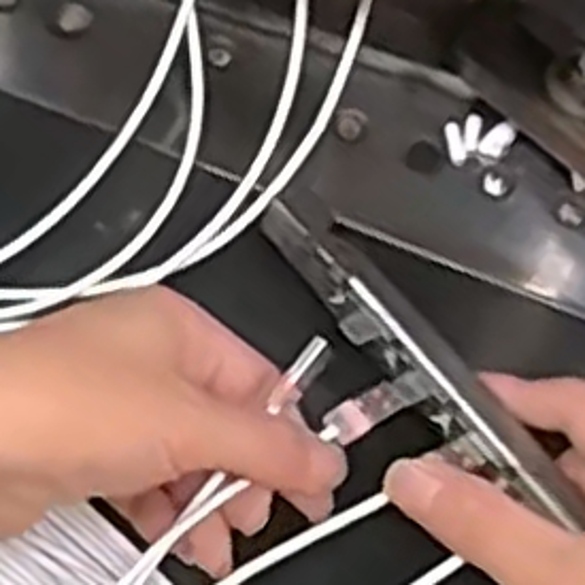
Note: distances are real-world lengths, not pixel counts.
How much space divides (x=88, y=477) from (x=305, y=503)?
7.6 centimetres

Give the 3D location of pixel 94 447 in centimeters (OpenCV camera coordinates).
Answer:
(-5.5, 4.3, 35.0)

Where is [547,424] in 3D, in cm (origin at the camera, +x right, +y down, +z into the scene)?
(8.1, 4.2, 41.3)

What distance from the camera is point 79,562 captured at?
1.349ft

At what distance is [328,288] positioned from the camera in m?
0.45

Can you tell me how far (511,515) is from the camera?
379mm

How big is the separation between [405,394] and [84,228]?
0.13 m

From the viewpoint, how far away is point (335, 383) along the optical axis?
426 mm

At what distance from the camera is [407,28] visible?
0.50 m

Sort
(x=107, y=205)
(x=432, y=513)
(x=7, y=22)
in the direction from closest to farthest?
(x=432, y=513), (x=107, y=205), (x=7, y=22)

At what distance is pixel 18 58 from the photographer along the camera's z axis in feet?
1.70

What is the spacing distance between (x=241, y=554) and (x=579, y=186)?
204 mm

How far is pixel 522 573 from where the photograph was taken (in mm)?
372

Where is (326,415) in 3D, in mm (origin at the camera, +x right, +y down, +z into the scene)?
(11, 40, 418)

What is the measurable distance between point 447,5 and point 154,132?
0.12 meters

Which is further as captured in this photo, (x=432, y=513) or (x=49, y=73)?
(x=49, y=73)

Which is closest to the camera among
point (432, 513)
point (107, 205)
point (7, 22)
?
point (432, 513)

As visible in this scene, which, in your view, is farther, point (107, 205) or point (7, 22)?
point (7, 22)

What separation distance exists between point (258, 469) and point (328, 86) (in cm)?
15.2

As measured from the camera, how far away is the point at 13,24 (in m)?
0.52

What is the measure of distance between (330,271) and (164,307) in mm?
85

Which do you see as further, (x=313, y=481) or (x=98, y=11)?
(x=98, y=11)

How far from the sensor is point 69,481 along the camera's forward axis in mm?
355
